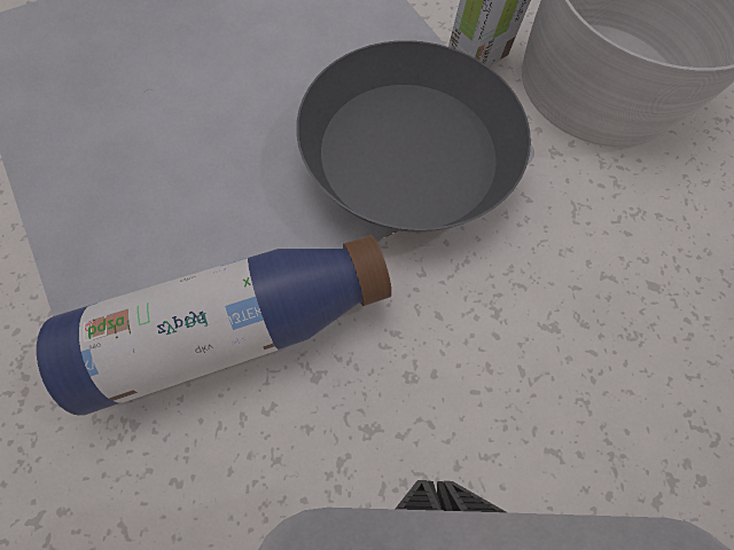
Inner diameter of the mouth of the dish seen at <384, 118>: 11.8 centimetres
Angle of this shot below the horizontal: 69°
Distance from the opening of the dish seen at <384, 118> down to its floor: 2.1 centimetres
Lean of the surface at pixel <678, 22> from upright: 7°
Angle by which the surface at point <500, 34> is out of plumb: 0°
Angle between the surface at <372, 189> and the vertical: 90°
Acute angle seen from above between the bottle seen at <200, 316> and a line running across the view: 20°
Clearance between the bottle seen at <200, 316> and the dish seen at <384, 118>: 0.7 centimetres
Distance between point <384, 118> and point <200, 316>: 15.3 centimetres
